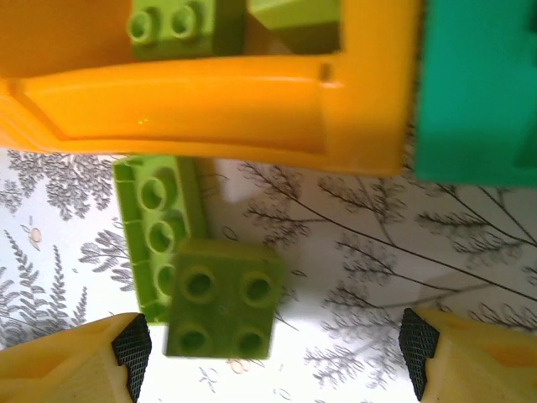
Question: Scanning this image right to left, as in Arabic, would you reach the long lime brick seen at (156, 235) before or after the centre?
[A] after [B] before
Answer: [A]

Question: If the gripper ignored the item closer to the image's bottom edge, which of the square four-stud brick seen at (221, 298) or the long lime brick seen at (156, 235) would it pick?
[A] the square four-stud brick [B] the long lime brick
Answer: [B]

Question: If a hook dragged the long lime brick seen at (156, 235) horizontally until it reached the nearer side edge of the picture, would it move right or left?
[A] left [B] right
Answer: [A]

